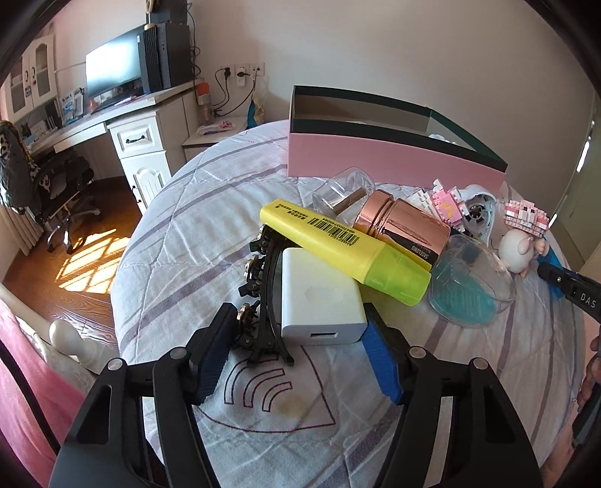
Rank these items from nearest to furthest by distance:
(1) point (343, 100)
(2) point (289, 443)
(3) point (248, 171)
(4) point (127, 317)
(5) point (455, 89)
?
(2) point (289, 443), (4) point (127, 317), (3) point (248, 171), (1) point (343, 100), (5) point (455, 89)

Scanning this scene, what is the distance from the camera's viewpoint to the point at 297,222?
12.1 centimetres

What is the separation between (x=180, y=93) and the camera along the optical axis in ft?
2.80

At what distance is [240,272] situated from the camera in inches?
5.32

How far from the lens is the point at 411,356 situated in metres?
0.07

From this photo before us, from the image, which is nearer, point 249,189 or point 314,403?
point 314,403

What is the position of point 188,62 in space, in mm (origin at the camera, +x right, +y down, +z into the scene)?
(-578, -996, 840)

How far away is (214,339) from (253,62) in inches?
55.02

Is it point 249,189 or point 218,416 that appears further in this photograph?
point 249,189

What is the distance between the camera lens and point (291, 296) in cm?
10.1

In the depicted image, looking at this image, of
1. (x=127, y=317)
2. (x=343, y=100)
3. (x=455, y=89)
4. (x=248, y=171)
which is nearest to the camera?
(x=127, y=317)

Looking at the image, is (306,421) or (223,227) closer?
(306,421)

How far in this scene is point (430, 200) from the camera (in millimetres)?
138

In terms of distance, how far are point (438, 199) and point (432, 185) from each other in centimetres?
10.7

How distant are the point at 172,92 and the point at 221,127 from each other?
0.34 m

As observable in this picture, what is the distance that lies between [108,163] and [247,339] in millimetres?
2141

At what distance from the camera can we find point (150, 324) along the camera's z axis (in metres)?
0.11

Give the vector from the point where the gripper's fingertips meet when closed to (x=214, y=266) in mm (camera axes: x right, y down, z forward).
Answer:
(-50, -23, 6)

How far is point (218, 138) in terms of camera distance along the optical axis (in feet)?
3.20

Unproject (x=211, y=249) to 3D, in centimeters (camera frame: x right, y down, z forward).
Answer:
(-5.6, 0.1, 14.6)

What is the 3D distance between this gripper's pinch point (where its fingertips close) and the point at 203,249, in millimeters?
71

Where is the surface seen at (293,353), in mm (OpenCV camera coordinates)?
(-1, 51, 103)

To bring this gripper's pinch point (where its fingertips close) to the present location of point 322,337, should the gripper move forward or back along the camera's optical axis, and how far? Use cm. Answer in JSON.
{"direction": "back", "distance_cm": 3.0}

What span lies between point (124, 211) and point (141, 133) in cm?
77.7

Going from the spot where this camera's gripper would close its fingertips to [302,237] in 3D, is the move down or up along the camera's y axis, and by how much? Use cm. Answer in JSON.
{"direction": "up", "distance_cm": 4.0}

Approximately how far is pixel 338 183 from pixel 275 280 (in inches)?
2.91

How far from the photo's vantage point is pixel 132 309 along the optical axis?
0.372 feet
